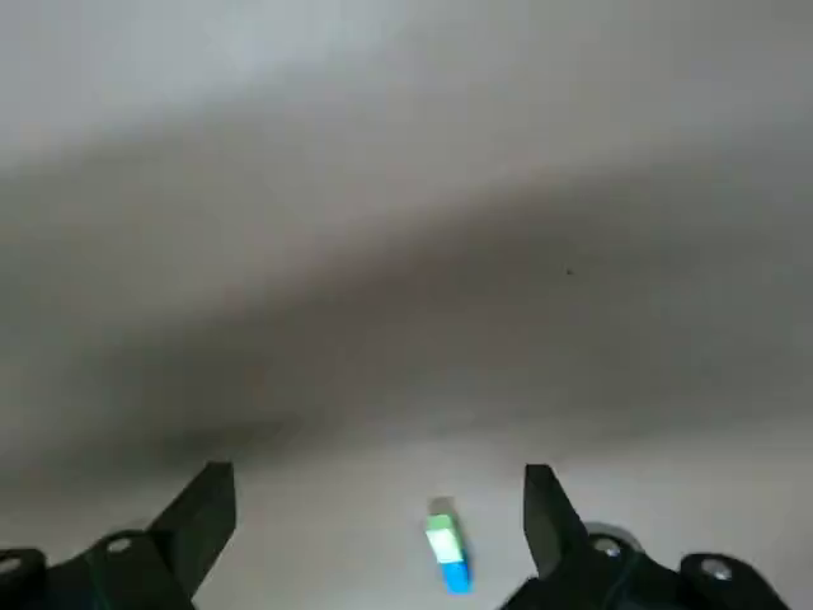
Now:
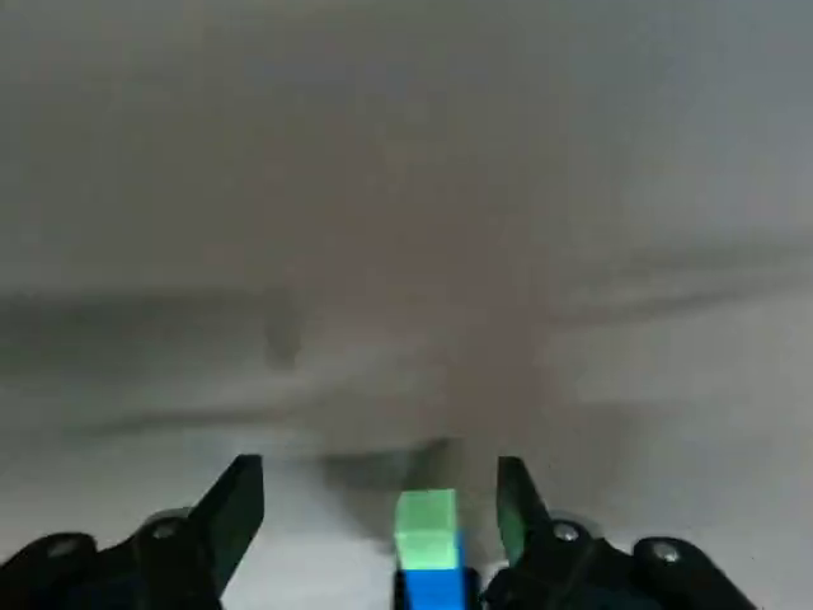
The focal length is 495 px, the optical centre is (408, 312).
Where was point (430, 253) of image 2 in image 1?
[408, 434]
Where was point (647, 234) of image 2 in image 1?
[480, 426]
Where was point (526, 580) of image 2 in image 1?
on the gripper
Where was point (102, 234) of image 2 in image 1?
[294, 432]
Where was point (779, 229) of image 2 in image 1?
[524, 424]
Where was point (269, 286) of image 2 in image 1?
[353, 446]
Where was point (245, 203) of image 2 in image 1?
[344, 421]
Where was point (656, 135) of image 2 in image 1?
[475, 399]
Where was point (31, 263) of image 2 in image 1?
[269, 442]
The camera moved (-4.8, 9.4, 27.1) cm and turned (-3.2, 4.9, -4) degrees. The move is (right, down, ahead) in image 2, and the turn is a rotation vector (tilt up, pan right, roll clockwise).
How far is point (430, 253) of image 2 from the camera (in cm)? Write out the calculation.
Match in image 1: (408, 434)
Lens distortion: small
With the camera's turn undone = (408, 434) rotated by (3.2, -4.9, 4) degrees = (358, 404)
Shift in y = 404 - 253 = 151 px
Pixels from centre = 404 - 312 = 92 px
Depth = (focal length · move down - pixels from centre · move ahead) / shift = (495 · 9.4 - 92 · 27.1) / 151 = (4653 - 2493.2) / 151 = 2159.8 / 151 = 14.3 cm
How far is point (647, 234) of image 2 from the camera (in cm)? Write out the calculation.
Match in image 1: (480, 426)
Lens distortion: small
With the camera's turn undone = (480, 426) rotated by (3.2, -4.9, 4) degrees = (430, 400)
Shift in x = 430 - 647 = -217 px
Pixels from centre = 430 - 408 = 22 px
Depth = (focal length · move right - pixels from centre · move ahead) / shift = (495 · (-4.8) - 22 · 27.1) / (-217) = (-2376 - 596.2) / (-217) = -2972.2 / (-217) = 13.7 cm
